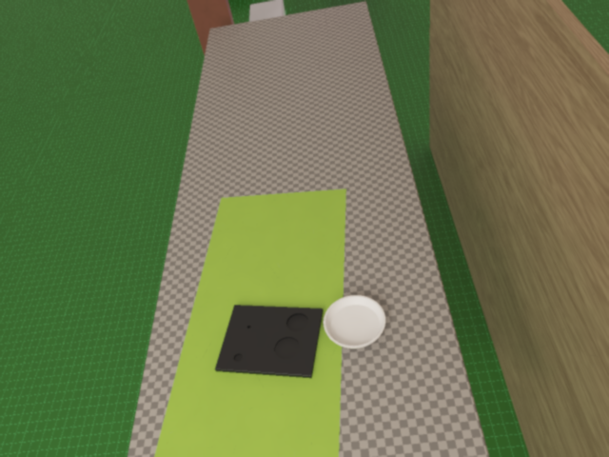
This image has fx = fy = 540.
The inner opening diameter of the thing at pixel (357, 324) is 96 mm.
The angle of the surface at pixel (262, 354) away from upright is 90 deg.
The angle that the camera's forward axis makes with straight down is 45 deg.
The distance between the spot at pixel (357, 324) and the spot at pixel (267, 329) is 152 mm.
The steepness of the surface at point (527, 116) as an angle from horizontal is 90 deg.
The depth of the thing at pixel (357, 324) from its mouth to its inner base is 13 mm.
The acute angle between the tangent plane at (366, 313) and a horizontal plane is 1 deg.
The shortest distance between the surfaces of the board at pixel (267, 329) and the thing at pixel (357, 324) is 10 mm.
